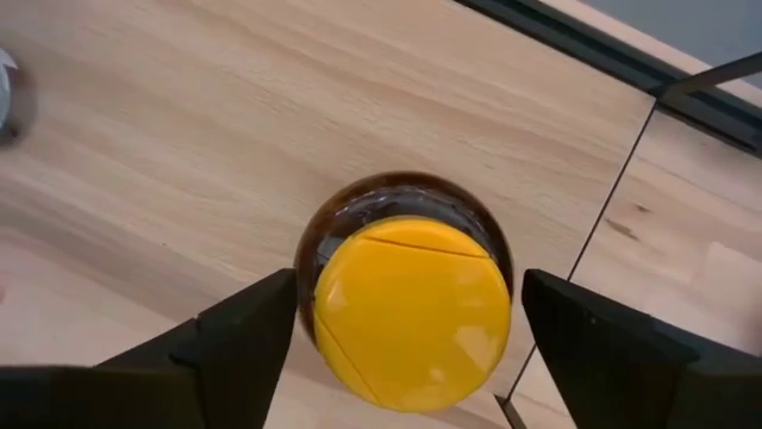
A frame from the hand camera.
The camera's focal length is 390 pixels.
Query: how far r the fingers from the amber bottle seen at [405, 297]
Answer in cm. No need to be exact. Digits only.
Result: 2
